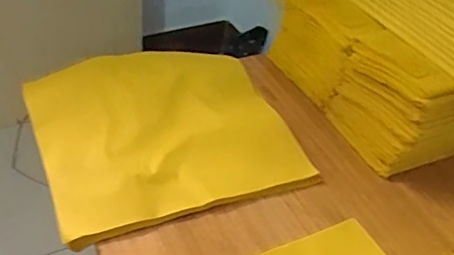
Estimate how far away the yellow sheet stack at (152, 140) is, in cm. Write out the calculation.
Edges: (52, 199), (289, 127)
Actual size ≈ 31.4 cm
Size in the image = sqrt((289 - 52)^2 + (199 - 127)^2) = 248 px
Focal length ≈ 470 px
Distance = focal length * actual size / size in the image = 470 * 31.4 / 248 = 59.5 cm
